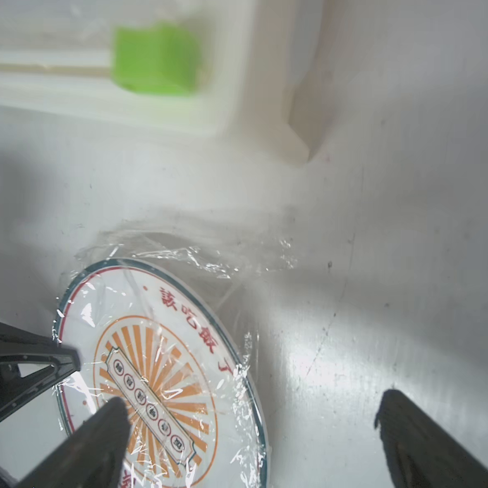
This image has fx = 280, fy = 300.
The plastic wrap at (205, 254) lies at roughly 16.1 centimeters from the camera.
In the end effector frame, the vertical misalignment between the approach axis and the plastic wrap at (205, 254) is 1.0 centimeters up.
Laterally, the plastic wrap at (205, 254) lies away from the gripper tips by 1.0 centimeters left.
